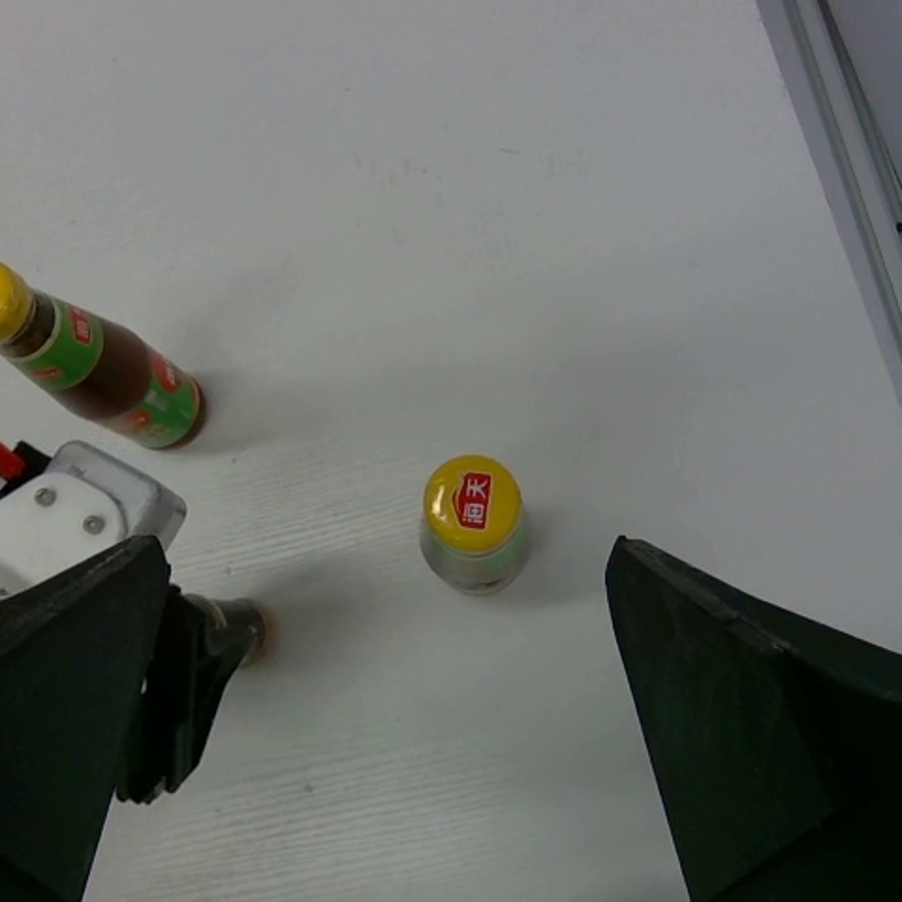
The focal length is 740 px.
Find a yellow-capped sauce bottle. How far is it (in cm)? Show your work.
Location: (79, 356)
Edges: (52, 395), (94, 315)
Size in pixels = sqrt((94 - 52)^2 + (395 - 315)^2) = 90 px
Physical size ≈ 4.2 cm
Depth = focal length * physical size / size in pixels = 740 * 4.2 / 90 = 34.5 cm
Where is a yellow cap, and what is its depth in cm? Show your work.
Location: (472, 497)
Edges: (473, 455), (473, 553)
Size in pixels = 553 - 455 = 98 px
Physical size ≈ 3.3 cm
Depth = focal length * physical size / size in pixels = 740 * 3.3 / 98 = 24.9 cm
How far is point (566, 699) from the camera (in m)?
0.403
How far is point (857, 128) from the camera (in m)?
0.473
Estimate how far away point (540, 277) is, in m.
0.455
